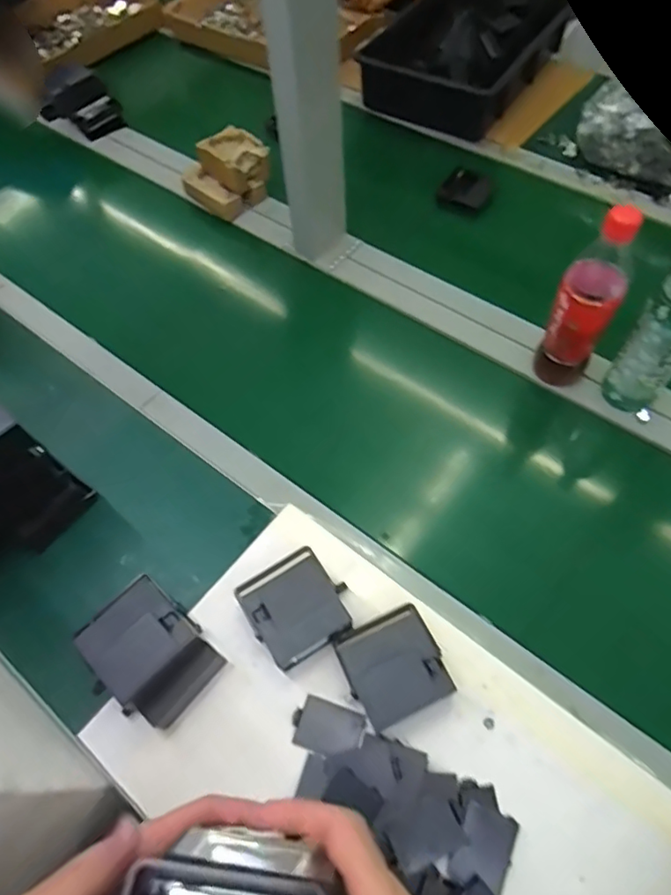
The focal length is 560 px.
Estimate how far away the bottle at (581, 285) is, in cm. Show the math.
Edge pixels: (637, 208), (541, 380)
True size: about 22.3 cm
Size in the image = sqrt((637 - 541)^2 + (380 - 208)^2) = 197 px
Depth = focal length * true size / size in the image = 560 * 22.3 / 197 = 63.4 cm
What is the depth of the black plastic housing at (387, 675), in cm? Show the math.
Edge pixels: (368, 622), (416, 712)
True size: about 10.2 cm
Size in the image = sqrt((416 - 368)^2 + (712 - 622)^2) = 102 px
Depth = focal length * true size / size in the image = 560 * 10.2 / 102 = 56.0 cm
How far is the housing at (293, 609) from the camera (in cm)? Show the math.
Edge pixels: (258, 640), (344, 584)
True size: about 10.5 cm
Size in the image = sqrt((344 - 258)^2 + (640 - 584)^2) = 103 px
Depth = focal length * true size / size in the image = 560 * 10.5 / 103 = 57.1 cm
